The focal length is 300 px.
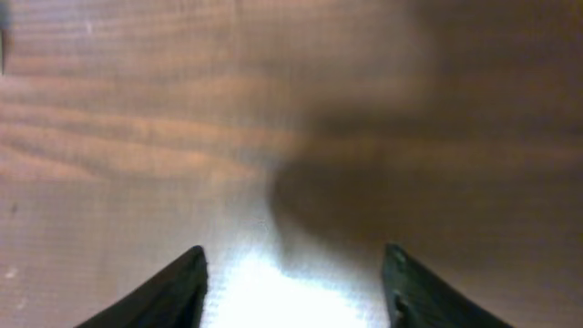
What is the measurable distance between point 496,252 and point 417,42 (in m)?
0.094

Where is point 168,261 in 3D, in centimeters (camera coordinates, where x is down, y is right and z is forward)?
(4.8, -5.9, 14.5)

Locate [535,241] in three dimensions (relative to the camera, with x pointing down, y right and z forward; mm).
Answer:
(31, 97, 116)

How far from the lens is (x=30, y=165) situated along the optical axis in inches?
6.52

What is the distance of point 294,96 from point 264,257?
0.076 metres

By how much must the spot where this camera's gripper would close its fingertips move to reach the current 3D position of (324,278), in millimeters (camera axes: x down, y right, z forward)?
(16, 16, 35)

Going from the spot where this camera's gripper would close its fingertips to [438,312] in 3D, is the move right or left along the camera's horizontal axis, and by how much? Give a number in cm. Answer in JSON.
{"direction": "right", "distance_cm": 3.1}

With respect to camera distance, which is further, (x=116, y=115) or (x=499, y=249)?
(x=116, y=115)

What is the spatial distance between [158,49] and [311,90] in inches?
3.34

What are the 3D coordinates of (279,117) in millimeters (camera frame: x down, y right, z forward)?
(-21, -4, 140)

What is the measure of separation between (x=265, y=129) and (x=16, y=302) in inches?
6.56

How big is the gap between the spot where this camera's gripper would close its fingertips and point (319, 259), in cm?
4.0

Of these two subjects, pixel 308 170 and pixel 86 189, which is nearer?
pixel 308 170

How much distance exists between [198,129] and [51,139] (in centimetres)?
9.0

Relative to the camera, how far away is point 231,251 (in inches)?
5.48

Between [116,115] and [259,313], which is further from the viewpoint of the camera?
[116,115]

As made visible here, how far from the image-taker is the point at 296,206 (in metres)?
0.135

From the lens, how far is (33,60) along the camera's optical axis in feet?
0.560

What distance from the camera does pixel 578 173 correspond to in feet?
0.376

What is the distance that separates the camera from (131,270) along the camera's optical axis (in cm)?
14.9

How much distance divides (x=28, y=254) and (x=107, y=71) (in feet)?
0.361

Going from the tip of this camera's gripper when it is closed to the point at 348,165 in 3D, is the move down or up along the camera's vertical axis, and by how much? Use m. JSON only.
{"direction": "up", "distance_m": 0.034}

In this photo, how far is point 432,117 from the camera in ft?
0.416

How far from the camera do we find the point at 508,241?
0.385 ft

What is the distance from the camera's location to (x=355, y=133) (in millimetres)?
132
